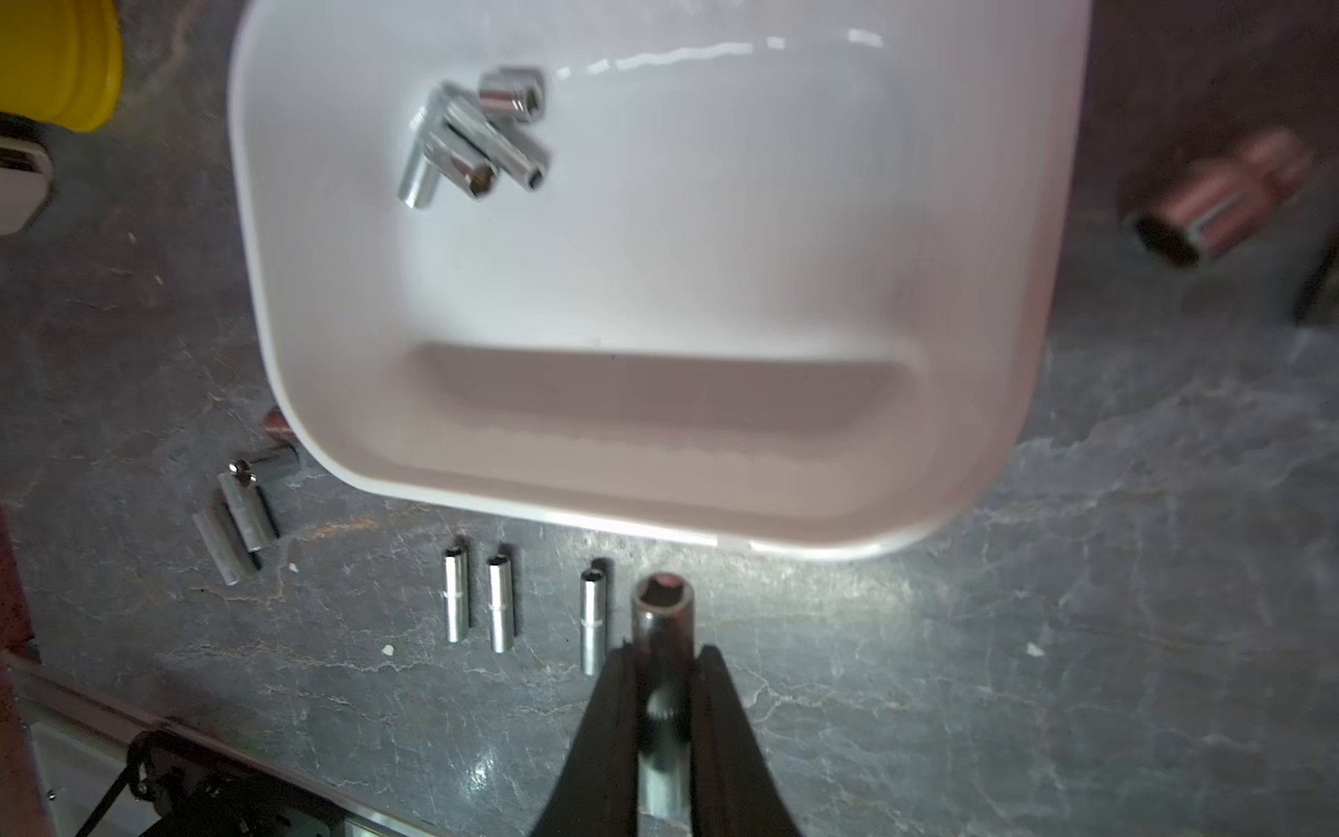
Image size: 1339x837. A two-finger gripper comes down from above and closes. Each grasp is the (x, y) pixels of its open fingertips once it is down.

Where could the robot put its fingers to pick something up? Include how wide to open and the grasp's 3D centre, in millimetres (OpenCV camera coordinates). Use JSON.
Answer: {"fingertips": [[457, 529], [464, 651]], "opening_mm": 69, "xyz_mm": [-108, 90, 253]}

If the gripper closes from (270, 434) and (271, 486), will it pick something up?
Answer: Yes

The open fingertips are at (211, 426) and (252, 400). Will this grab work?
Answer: No

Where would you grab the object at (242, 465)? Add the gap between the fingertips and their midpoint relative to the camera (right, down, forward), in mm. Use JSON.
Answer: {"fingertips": [[258, 421], [292, 502]], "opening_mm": 47, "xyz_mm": [-223, 27, 272]}

